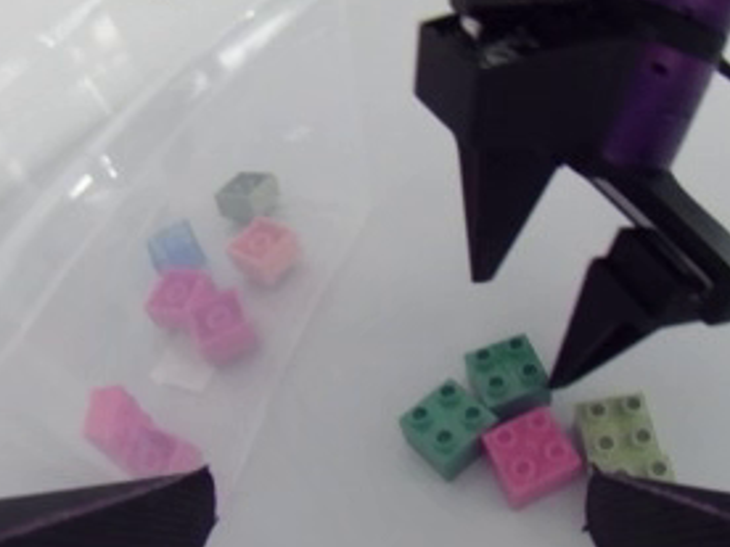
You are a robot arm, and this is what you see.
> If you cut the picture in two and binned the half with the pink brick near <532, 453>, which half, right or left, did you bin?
Right
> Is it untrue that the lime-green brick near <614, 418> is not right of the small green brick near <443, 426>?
Yes
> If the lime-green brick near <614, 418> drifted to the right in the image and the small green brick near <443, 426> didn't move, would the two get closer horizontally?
No
